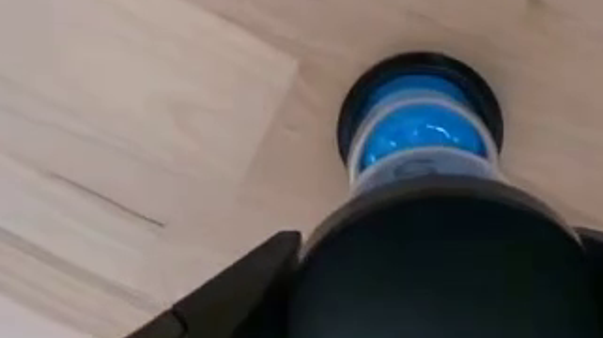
depth check: the point at column 344, row 333 vs the point at column 179, row 119, which is farther
Reply in plain English. Answer: Of the point at column 344, row 333 and the point at column 179, row 119, the camera is farther from the point at column 179, row 119.
What's the distance to the black-capped cylinder @ column 440, row 318 from the camera position? Reply in plain English. Answer: The distance from the camera to the black-capped cylinder @ column 440, row 318 is 84 mm.
Looking at this photo, what's the depth of the point at column 186, row 47? Reply in plain English. Answer: The camera is separated from the point at column 186, row 47 by 176 mm.
So how far away from us is the point at column 94, row 312 in this picture? Reply in plain English. Answer: The distance between the lens and the point at column 94, row 312 is 213 mm.
